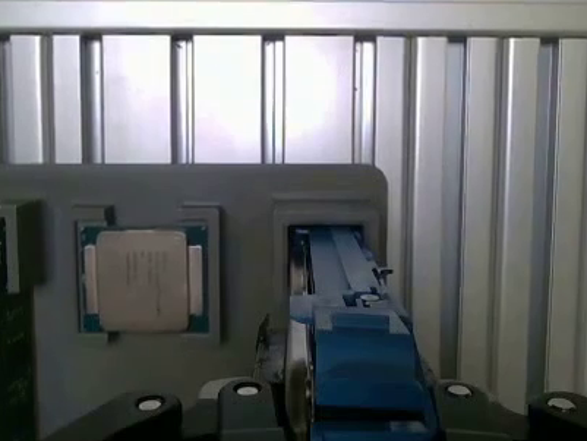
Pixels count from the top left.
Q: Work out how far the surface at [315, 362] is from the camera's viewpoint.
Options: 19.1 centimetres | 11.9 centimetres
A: 11.9 centimetres
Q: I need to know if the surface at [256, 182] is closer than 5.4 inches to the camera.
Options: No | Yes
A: No
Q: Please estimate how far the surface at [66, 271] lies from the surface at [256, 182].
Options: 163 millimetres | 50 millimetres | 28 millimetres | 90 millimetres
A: 90 millimetres
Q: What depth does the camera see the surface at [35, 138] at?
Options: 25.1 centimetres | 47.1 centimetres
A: 25.1 centimetres
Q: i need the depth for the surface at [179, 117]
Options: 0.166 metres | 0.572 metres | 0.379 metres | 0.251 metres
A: 0.251 metres
